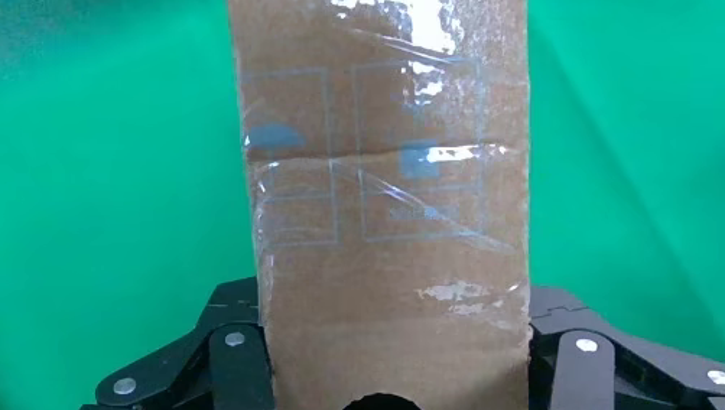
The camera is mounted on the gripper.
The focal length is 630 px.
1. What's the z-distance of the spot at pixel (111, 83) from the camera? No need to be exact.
approximately 52 centimeters
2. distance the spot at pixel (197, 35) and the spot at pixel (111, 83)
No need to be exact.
approximately 8 centimeters
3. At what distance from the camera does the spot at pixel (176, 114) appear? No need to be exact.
approximately 53 centimeters
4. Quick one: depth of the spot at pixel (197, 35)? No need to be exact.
approximately 54 centimeters
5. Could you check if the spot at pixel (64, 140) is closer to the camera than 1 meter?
yes
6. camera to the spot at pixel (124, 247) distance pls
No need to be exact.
approximately 50 centimeters
